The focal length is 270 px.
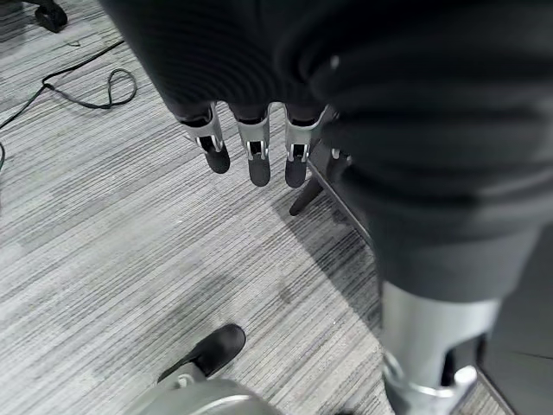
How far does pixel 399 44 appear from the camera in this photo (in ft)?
0.135

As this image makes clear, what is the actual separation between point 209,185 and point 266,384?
0.447 meters

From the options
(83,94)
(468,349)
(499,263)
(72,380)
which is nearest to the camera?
(499,263)

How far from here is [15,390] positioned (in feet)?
1.544

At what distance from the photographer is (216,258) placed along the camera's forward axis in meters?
0.595

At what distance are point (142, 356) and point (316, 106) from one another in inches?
23.09

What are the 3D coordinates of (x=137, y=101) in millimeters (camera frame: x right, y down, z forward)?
(-352, -297, 660)

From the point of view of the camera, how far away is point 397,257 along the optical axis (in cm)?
6.0

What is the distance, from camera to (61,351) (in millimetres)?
500

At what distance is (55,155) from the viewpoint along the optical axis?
59.1 cm

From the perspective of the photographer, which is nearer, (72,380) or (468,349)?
(468,349)

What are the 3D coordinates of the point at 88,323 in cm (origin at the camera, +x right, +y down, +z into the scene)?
(-37.0, 19.1, 51.8)

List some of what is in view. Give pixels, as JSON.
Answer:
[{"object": "grey floor", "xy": [104, 217]}]

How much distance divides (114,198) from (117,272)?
0.162 meters

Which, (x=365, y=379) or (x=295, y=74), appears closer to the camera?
(x=295, y=74)

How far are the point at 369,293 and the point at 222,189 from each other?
43.2 centimetres

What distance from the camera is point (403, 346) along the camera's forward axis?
0.248 feet

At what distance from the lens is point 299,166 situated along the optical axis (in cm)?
17.8
